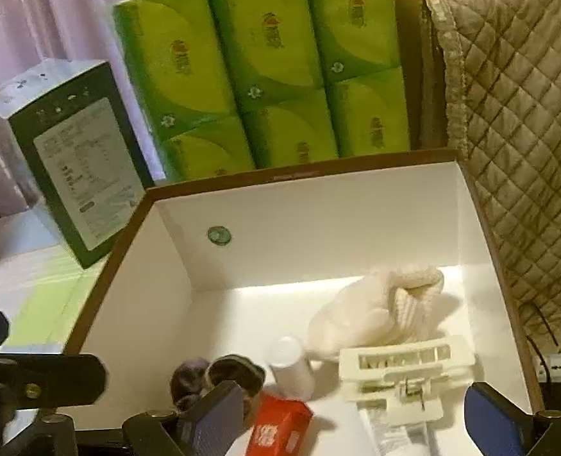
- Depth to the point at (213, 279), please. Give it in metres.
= 0.434
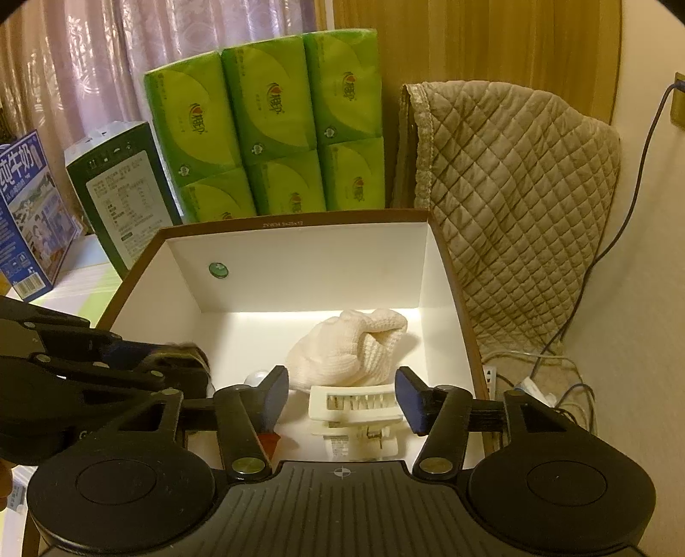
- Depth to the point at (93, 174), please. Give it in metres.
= 0.290
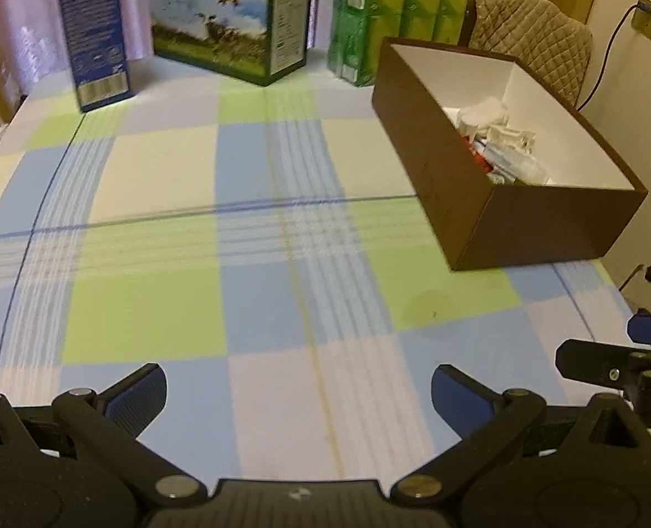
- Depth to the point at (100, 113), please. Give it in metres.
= 0.542
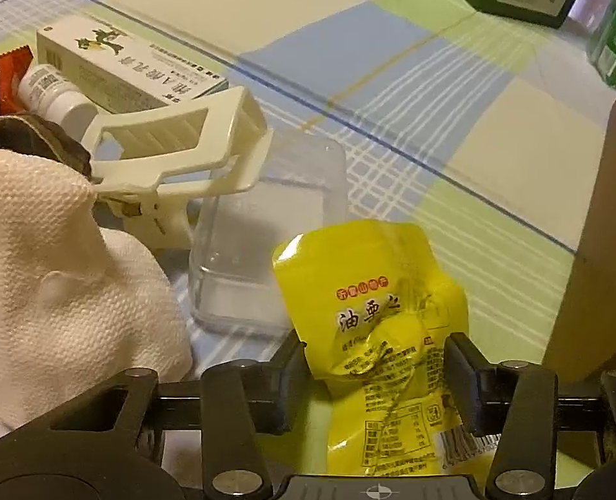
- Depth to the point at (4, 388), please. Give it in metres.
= 0.114
